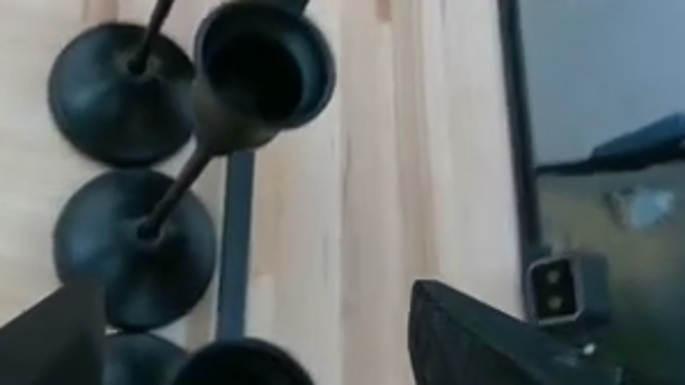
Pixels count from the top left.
Please tell me the depth of the spot at pixel <317, 177> as seen from the camera.
Answer: 51.5 cm
In three-dimensional space, how far apart are the spot at pixel <317, 177> and the spot at pixel <246, 136>?
Answer: 34.0 cm
Distance of the spot at pixel <489, 175> from the lens?
Answer: 57.8 cm
At what distance from the camera does the spot at pixel <466, 129> appear?
Answer: 58.2 cm
i need the depth for the spot at pixel <138, 49>
Answer: 31.0 cm
Depth check: is the spot at pixel <246, 136> in front of the spot at pixel <101, 228> from the camera's point of view? True or false?
Answer: true
I want to know how far the spot at pixel <441, 115> is from the spot at pixel <101, 228>.
Answer: 34.1 cm
How far away does the spot at pixel <441, 115> sit from the point where this was shot?
Answer: 57.7 cm
